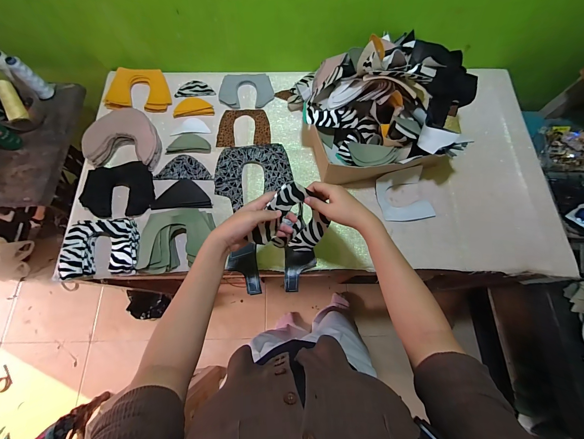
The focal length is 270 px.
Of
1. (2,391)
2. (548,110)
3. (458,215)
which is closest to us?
(458,215)

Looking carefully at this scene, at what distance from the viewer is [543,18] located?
0.671 m

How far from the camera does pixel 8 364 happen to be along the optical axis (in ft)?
3.839

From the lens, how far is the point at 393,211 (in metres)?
0.665

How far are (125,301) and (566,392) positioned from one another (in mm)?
1661

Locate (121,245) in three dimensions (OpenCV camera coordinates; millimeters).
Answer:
(-385, 58, 601)

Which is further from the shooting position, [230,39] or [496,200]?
[230,39]

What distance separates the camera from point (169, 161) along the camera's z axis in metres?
0.706

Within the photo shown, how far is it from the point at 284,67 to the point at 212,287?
0.705m

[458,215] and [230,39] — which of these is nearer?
[458,215]

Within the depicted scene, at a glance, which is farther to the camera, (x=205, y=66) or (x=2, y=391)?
(x=2, y=391)

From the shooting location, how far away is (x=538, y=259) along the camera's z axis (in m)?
0.615

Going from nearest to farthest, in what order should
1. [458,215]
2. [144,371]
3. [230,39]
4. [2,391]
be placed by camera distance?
1. [144,371]
2. [458,215]
3. [230,39]
4. [2,391]

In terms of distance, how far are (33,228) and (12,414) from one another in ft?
2.622

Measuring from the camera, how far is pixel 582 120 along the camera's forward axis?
37.21 inches

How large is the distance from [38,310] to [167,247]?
1178 mm

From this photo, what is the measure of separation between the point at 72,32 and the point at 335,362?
3.232 feet

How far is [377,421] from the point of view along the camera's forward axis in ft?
0.755

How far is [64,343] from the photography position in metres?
1.197

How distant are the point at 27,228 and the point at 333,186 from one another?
5.173ft

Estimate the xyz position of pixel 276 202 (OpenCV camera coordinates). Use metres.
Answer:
(-0.025, -0.027, 0.435)

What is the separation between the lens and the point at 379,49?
0.547 metres

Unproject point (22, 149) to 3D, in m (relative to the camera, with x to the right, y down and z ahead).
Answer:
(-0.726, -0.188, 0.717)
